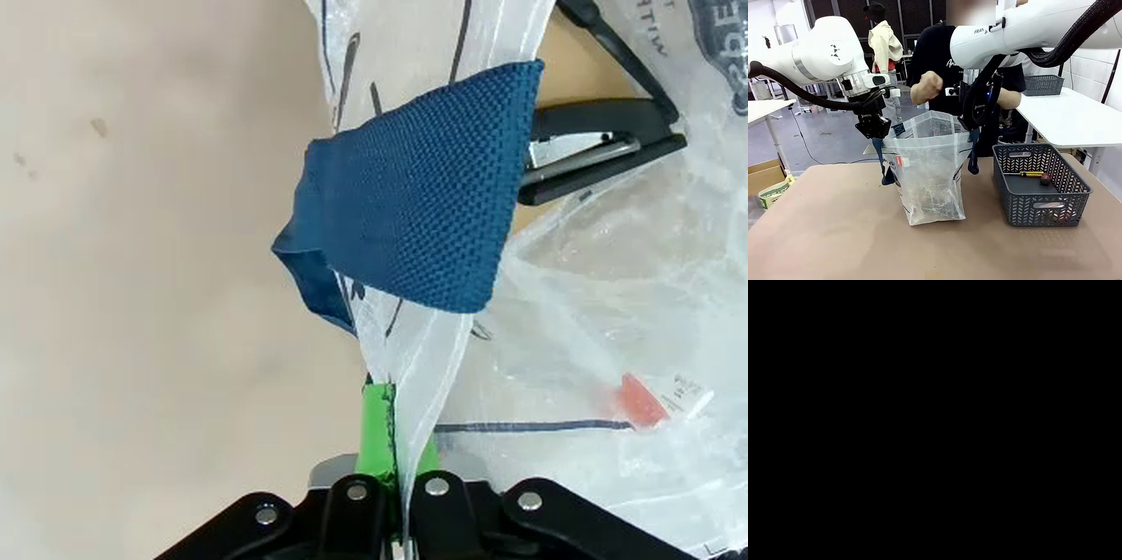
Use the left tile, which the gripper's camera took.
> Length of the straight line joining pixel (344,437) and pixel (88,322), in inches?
It comes to 7.9 inches.
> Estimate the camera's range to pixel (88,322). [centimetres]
Around 36.8 centimetres.
